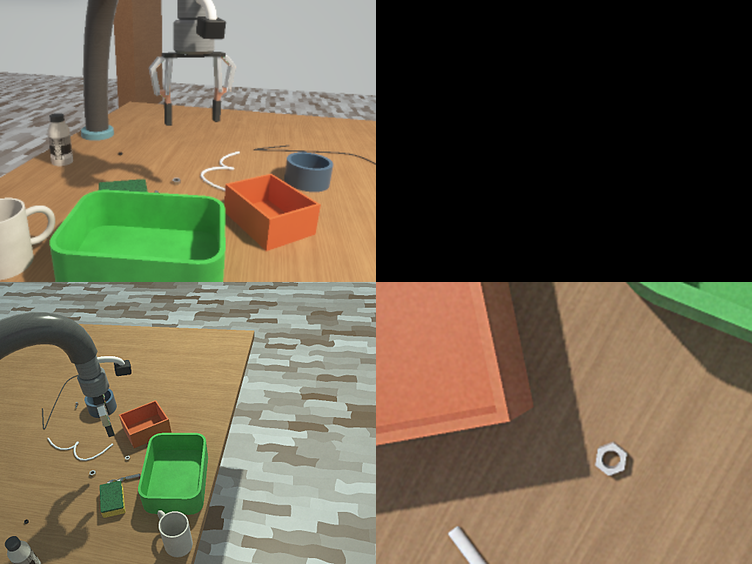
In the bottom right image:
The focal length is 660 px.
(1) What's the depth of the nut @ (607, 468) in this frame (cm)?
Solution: Close to 29.4 centimetres.
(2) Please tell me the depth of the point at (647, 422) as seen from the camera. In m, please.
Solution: Estimated at 0.296 metres.
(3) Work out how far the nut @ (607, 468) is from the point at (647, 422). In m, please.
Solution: Around 0.027 metres, point to point.
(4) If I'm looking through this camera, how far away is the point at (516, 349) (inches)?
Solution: Looks like 11.2 inches.
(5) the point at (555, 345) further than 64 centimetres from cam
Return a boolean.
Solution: False
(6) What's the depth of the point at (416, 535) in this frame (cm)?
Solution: About 31.5 centimetres.
